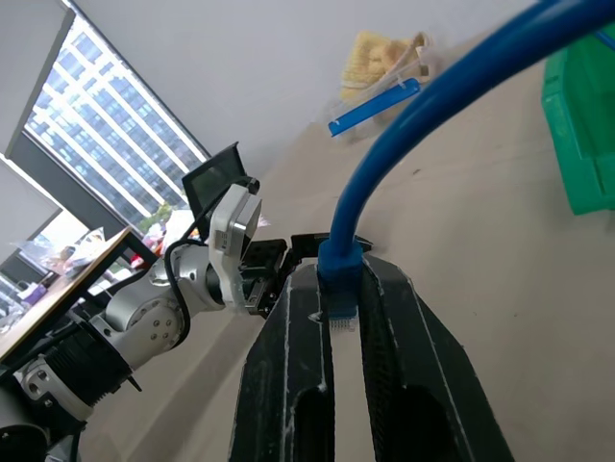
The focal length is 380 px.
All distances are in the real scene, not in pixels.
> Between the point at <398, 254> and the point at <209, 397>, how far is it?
My estimate is 19.8 cm.
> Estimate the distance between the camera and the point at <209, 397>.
About 32.2 cm.
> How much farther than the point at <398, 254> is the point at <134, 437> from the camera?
5.0 cm behind.
